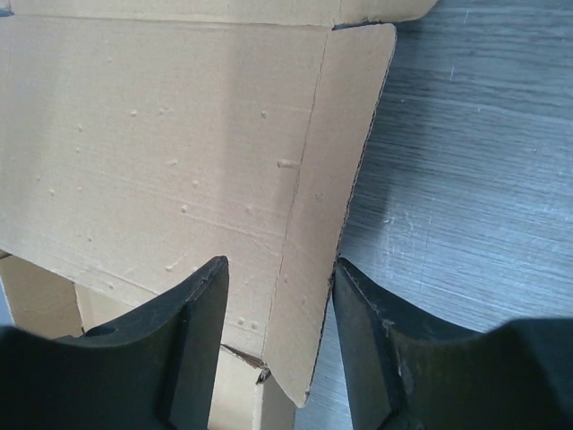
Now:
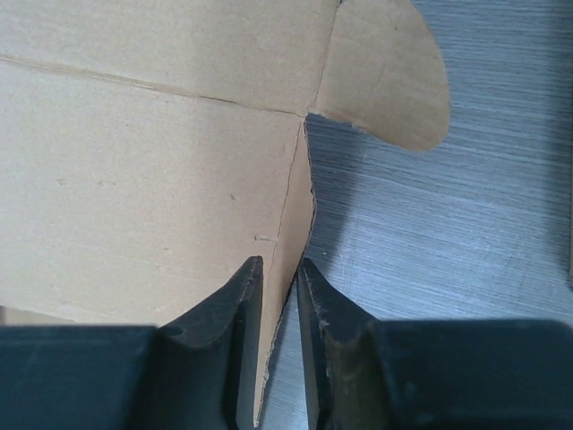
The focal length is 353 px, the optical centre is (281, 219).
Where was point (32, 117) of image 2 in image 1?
out of view
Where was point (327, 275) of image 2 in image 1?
[389, 251]
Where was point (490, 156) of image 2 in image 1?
out of view
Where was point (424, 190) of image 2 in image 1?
[558, 117]
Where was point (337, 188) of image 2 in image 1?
[405, 124]
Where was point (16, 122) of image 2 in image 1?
out of view
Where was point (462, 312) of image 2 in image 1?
out of view
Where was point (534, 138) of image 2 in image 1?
out of view
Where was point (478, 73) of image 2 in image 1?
out of view
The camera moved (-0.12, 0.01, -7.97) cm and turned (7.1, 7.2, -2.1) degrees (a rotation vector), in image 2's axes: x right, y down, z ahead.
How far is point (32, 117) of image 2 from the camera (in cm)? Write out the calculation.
Same point in image 1: out of view, so can't triangulate
Depth ~ 24.3 cm
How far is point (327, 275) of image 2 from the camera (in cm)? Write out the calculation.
Same point in image 1: (389, 251)
Lens distortion: small
Without the rotation = (389, 251) rotated by (-7.1, -7.2, 2.1) degrees = (342, 297)
Disparity in y = 297 - 275 = 22 px
Pixels from centre = 297 - 219 = 78 px
Depth = (focal length * move down - pixels from centre * move ahead) / disparity = (353 * 0.01 - 78 * (-7.97)) / 22 = (3.53 - (-621.66)) / 22 = 625.19 / 22 = 28.4 cm
